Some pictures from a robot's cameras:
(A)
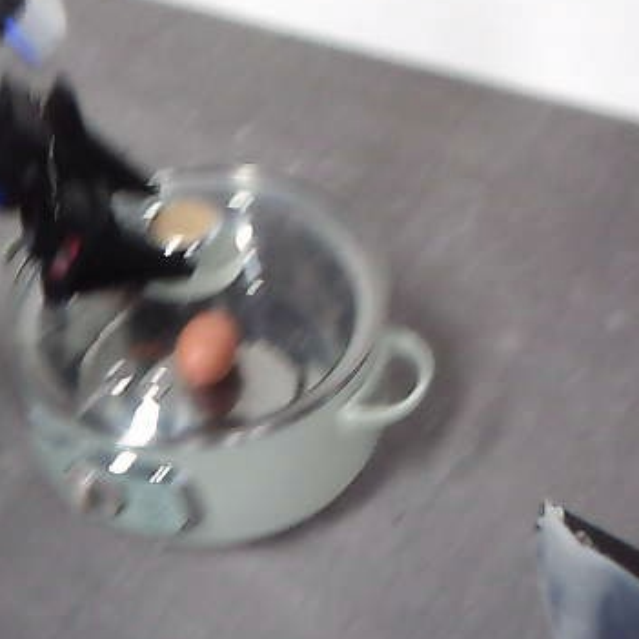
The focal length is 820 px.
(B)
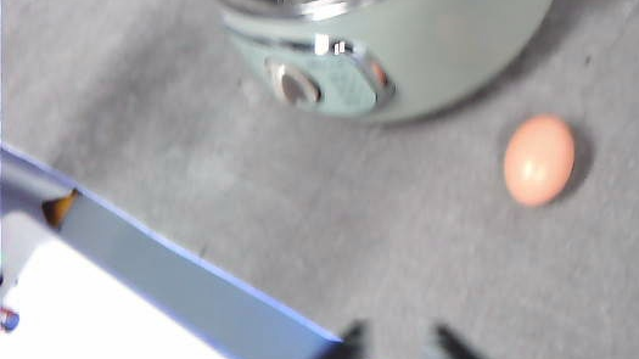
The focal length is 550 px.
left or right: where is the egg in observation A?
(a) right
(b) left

(b) left

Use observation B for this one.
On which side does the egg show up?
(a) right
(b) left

(a) right

